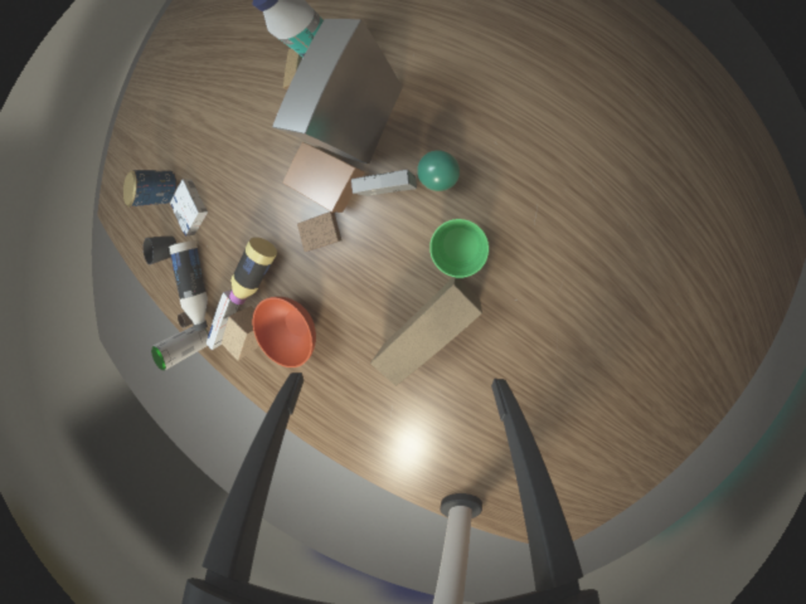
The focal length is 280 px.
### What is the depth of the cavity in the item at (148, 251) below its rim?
6.3cm

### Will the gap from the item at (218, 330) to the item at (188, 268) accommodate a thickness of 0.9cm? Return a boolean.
true

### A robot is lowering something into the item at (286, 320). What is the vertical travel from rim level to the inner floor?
4.6cm

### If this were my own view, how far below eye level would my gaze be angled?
69 degrees

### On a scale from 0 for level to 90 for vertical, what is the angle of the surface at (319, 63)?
0 degrees

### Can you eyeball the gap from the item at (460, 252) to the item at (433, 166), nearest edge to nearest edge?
3.7cm

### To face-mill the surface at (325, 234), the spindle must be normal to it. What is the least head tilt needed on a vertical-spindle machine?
0 degrees

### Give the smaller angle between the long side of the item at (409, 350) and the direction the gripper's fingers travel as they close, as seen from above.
50 degrees

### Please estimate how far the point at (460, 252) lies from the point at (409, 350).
13.5cm

